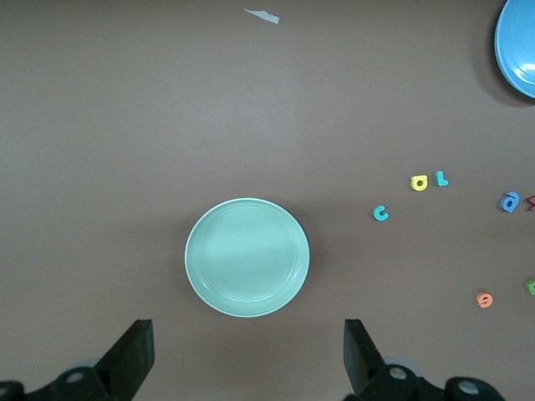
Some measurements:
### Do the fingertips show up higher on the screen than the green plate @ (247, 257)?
No.

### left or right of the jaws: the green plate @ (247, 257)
Left.

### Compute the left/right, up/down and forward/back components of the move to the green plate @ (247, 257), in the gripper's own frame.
Left 2.9 cm / down 5.9 cm / forward 37.0 cm.

